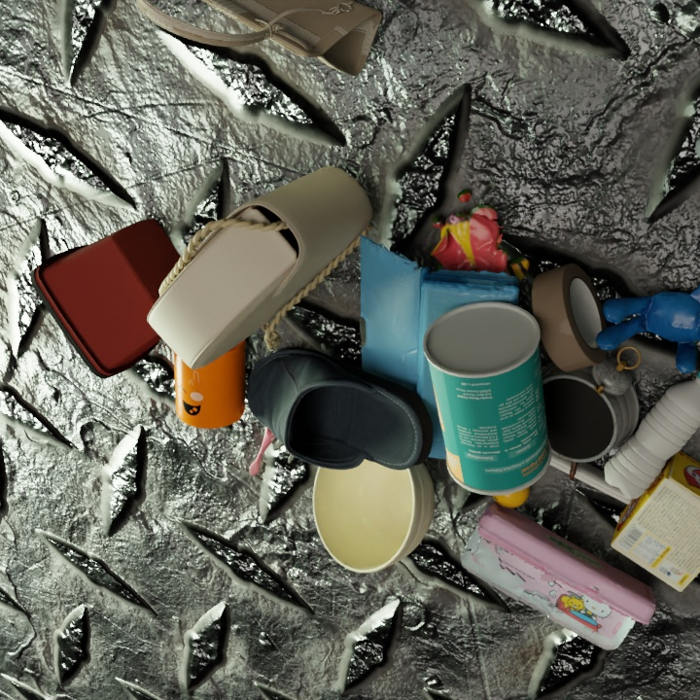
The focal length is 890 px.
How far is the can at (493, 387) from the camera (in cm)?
79.6
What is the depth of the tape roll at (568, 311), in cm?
80.3
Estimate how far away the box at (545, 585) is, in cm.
95.4
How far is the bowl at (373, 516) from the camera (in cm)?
97.7
